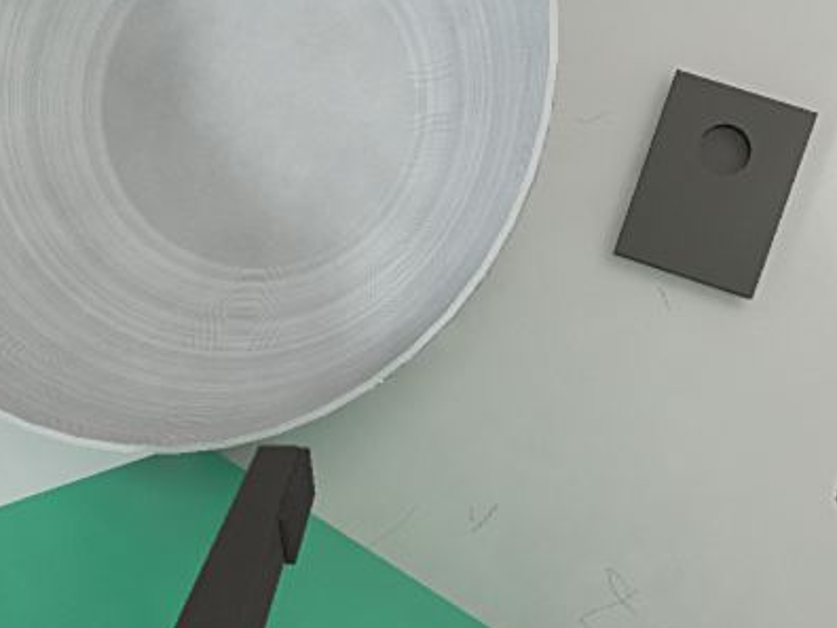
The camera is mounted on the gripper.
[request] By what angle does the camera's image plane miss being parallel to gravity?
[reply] 79°
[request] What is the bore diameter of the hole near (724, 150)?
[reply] 1.6 centimetres
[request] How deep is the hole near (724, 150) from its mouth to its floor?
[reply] 0.6 centimetres
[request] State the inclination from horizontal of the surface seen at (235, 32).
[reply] 0°
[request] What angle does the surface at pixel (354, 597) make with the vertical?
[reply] 0°
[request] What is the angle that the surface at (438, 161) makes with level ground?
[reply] 37°
